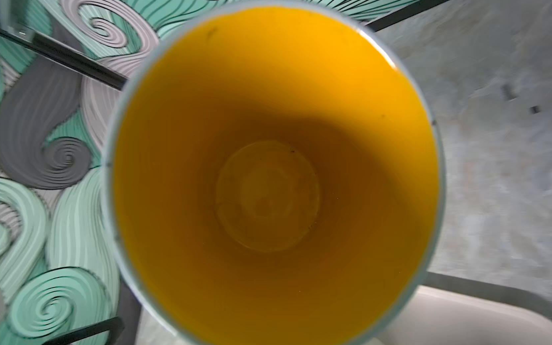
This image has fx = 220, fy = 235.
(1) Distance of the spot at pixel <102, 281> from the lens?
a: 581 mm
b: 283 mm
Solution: a: 581 mm
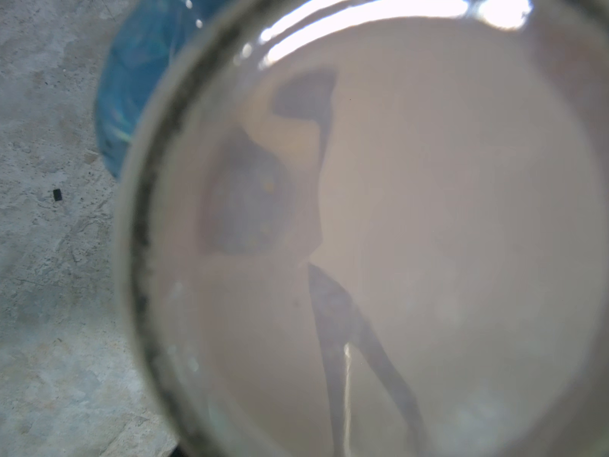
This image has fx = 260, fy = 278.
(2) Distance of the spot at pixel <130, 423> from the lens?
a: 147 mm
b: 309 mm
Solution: a: 147 mm
